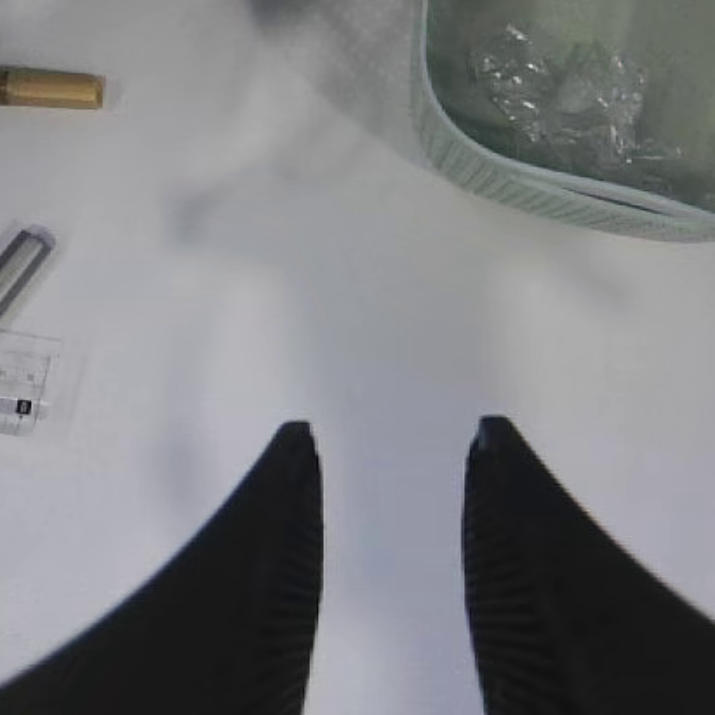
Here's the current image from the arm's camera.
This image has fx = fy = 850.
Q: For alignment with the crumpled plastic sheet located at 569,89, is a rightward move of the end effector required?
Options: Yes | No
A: Yes
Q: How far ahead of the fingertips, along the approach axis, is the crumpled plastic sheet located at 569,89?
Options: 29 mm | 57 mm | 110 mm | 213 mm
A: 213 mm
